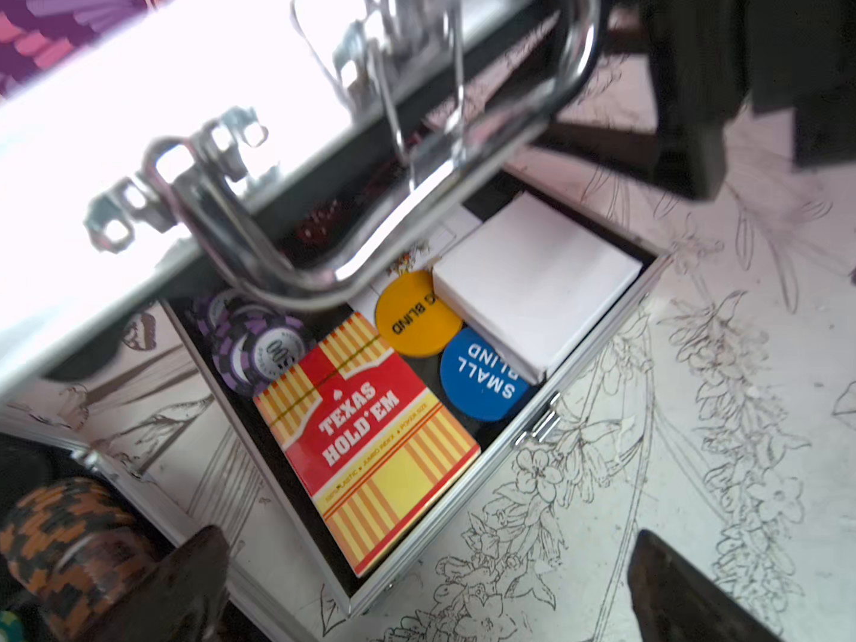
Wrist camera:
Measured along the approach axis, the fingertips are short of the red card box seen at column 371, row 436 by 7.1 cm.
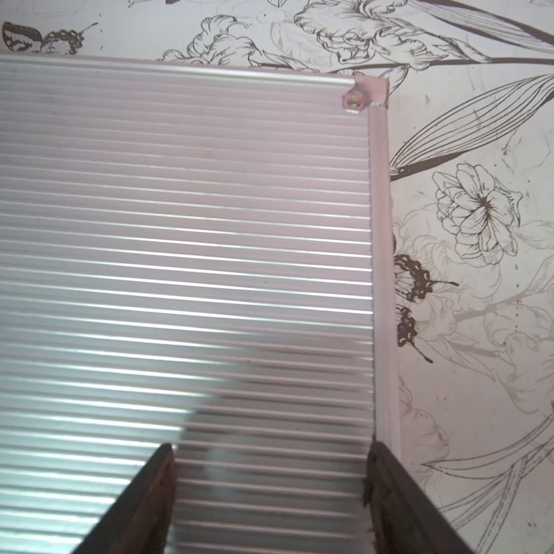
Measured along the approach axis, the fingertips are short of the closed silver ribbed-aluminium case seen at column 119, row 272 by 4.4 cm.
